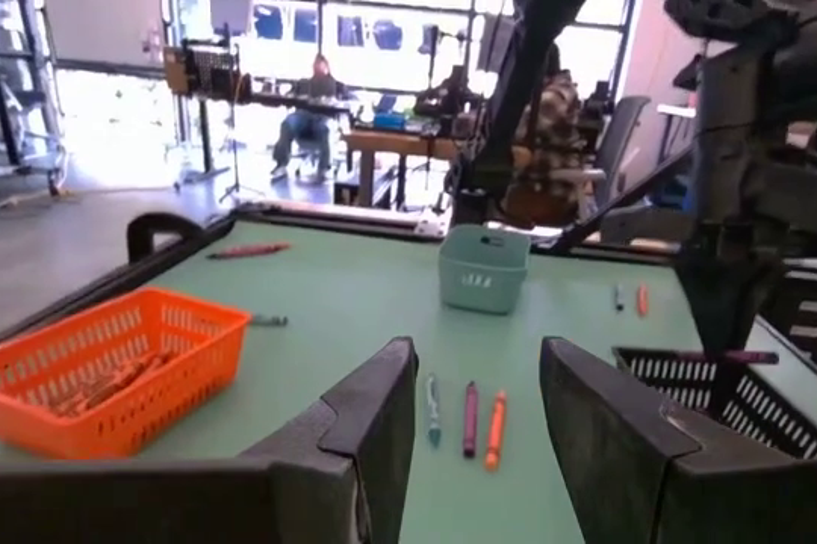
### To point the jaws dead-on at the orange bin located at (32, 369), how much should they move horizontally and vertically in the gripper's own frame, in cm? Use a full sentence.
Aligning the claw with the orange bin located at (32, 369) in the gripper's own frame takes 31.0 cm left and 13.3 cm down.

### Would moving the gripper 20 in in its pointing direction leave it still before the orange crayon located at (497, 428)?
No.

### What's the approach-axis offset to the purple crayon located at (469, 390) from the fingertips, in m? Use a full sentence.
Counting only the direction the gripper points, the purple crayon located at (469, 390) is ahead of the jaw tips by 0.282 m.

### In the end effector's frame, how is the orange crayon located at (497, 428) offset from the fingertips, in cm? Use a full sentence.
In the end effector's own frame, reaching the orange crayon located at (497, 428) takes a move of 4.0 cm right, 19.3 cm down and 23.0 cm forward.

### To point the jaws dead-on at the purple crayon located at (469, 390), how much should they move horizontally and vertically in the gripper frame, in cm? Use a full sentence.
To center the purple crayon located at (469, 390) on the tool axis, the gripper moves 2.2 cm right and 19.1 cm down.

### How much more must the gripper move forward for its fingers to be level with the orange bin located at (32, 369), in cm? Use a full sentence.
The fingertips would draw level with the orange bin located at (32, 369) after a forward move of 21.8 cm.

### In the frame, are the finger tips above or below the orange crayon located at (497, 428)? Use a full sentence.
The finger tips appear above the orange crayon located at (497, 428) in the frame.

